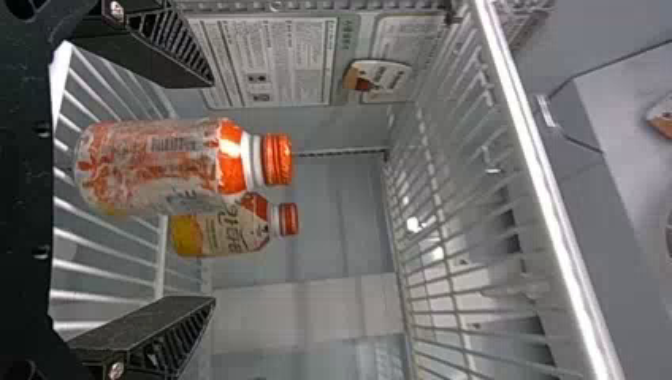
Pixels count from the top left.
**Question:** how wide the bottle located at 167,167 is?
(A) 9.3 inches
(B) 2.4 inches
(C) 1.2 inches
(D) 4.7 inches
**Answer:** B

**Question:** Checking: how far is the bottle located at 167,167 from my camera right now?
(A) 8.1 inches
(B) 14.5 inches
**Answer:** A

